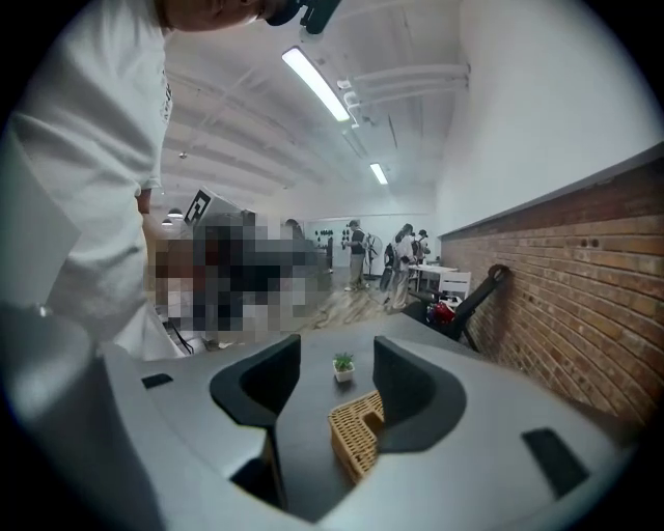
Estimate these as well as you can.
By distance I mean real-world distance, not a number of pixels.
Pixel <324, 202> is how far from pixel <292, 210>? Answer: about 1.13 meters
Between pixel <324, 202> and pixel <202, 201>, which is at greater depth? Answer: pixel <324, 202>
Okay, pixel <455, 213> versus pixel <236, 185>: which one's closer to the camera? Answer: pixel <455, 213>
